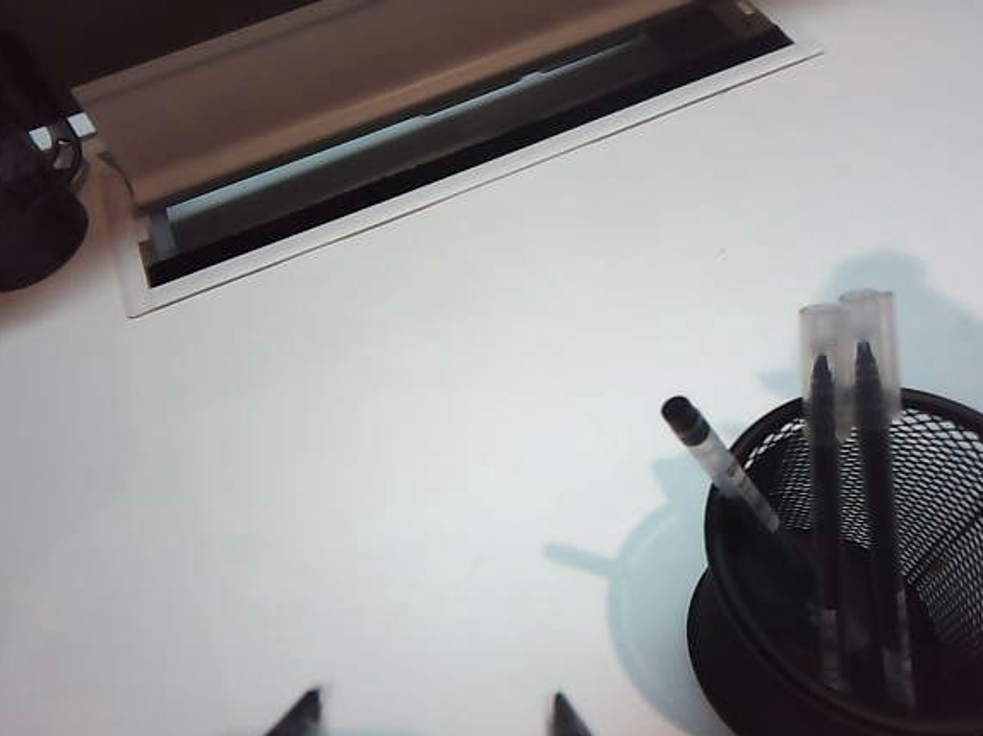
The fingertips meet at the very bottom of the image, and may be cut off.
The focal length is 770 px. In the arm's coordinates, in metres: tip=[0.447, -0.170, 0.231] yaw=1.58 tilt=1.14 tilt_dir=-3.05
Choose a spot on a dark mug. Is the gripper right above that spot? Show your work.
Dark mug: pixel (17, 221)
Going straight down, the gripper lands: below the image
Gap right in the image ≈ -0.262 m
Gap up in the image ≈ 0.274 m
Image right, in the arm's axes = (cos(yaw), sin(yaw)) = (cos(1.58), sin(1.58)) = (-0.009, 1.000)
Image up, in the arm's axes = (-sin(yaw), cos(yaw)) = (-1.000, -0.009)
Move = gap right · image right + gap up · image up = -0.262 · (-0.009, 1.000) + 0.274 · (-1.000, -0.009) = (-0.272, -0.264) m
New position = tip + move = (0.447, -0.170) + (-0.272, -0.264) = (0.175, -0.434) m
Length of the move = √((-0.272)² + (-0.264)²) = 0.379 m
Lined up (within 0.02 m)? 0.379 ≥ 0.02, so no
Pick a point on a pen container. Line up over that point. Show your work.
Pen container: pixel (968, 478)
Going straight down, the gripper lands: below the image
Gap right in the image ≈ 0.118 m
Gap up in the image ≈ 0.088 m
Image right, in the arm's axes = (cos(yaw), sin(yaw)) = (cos(1.58), sin(1.58)) = (-0.009, 1.000)
Image up, in the arm's axes = (-sin(yaw), cos(yaw)) = (-1.000, -0.009)
Move = gap right · image right + gap up · image up = 0.118 · (-0.009, 1.000) + 0.088 · (-1.000, -0.009) = (-0.089, 0.117) m
New position = tip + move = (0.447, -0.170) + (-0.089, 0.117) = (0.358, -0.053) m
Length of the move = √((-0.089)² + 0.117²) = 0.147 m
Lined up to begin with (within 0.02 m)? 0.147 ≥ 0.02, so no
